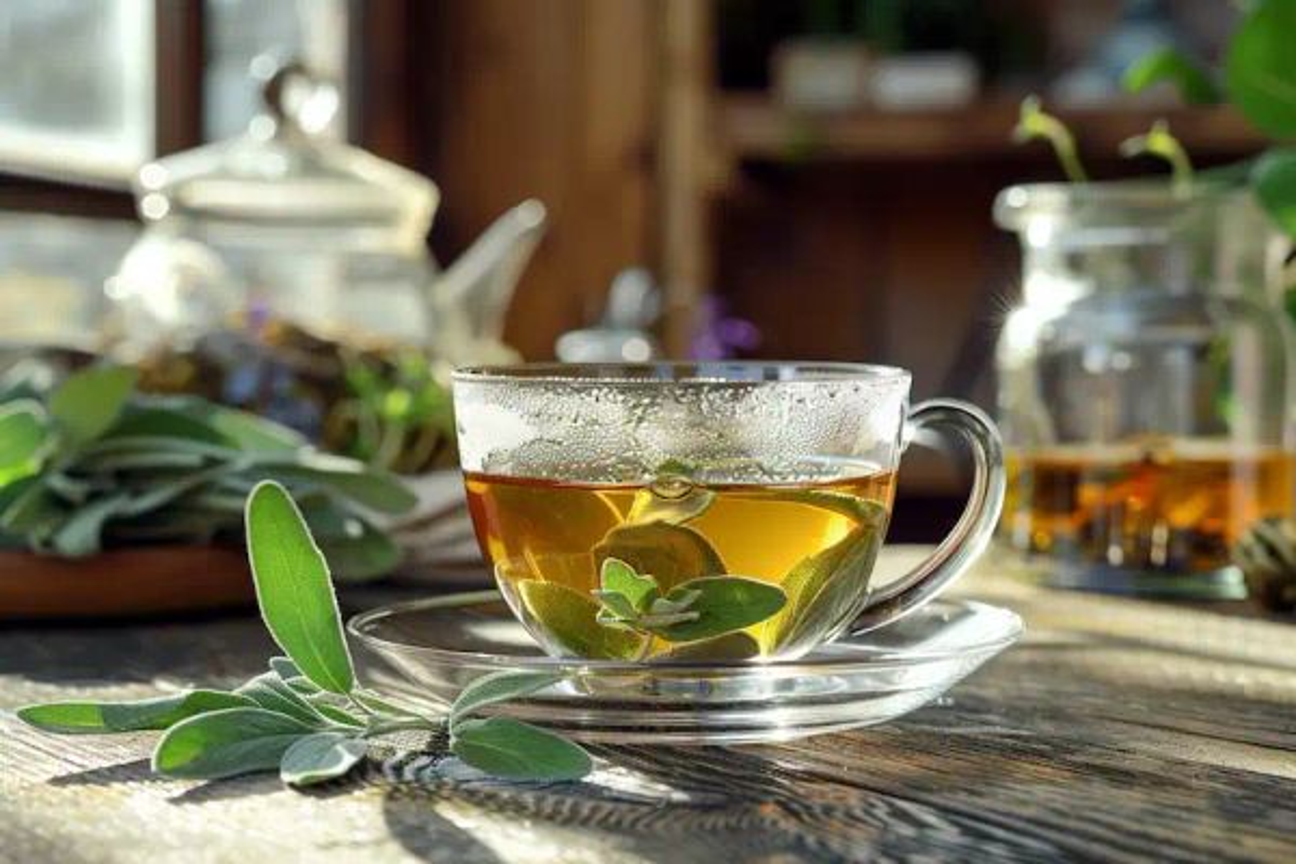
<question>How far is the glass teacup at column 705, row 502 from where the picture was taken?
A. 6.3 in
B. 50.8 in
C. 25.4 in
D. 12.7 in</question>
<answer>C</answer>
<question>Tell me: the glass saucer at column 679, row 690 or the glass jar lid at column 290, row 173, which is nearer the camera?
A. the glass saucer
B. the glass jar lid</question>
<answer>A</answer>
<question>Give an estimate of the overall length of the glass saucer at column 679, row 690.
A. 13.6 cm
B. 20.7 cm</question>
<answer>A</answer>
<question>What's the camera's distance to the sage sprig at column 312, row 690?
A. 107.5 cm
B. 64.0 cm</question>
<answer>B</answer>
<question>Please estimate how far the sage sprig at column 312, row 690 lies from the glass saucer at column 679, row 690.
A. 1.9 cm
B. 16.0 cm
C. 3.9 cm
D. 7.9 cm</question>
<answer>D</answer>
